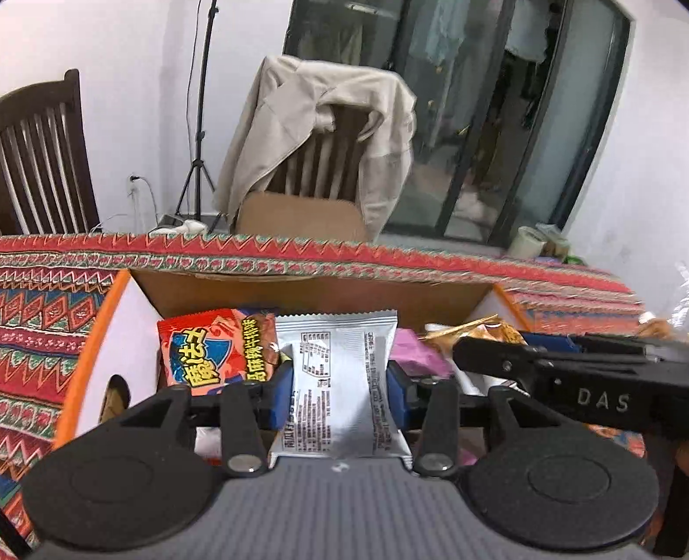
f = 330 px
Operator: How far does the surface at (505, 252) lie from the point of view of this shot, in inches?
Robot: 86.0
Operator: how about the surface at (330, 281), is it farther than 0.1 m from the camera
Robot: Yes
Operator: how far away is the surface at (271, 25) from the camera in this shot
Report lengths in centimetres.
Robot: 114.3
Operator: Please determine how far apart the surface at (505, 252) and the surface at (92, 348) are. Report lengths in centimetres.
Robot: 244.1
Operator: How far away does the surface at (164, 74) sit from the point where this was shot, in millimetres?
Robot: 1146
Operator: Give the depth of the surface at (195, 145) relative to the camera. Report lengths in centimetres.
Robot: 133.0
